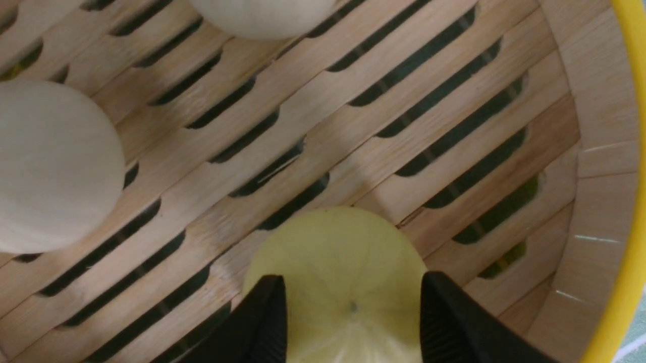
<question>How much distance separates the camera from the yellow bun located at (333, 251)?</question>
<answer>5.1 in</answer>
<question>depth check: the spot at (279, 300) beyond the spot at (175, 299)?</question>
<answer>no</answer>
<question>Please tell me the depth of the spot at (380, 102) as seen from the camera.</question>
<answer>6.3 in</answer>
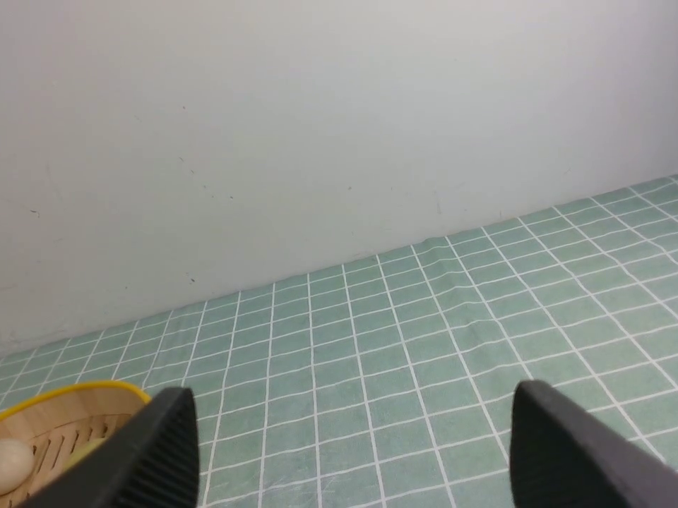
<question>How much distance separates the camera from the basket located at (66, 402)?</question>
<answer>24.6 in</answer>
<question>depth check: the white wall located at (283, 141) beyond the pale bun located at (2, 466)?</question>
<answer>yes</answer>
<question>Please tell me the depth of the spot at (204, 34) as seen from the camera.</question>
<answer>28.7 in</answer>
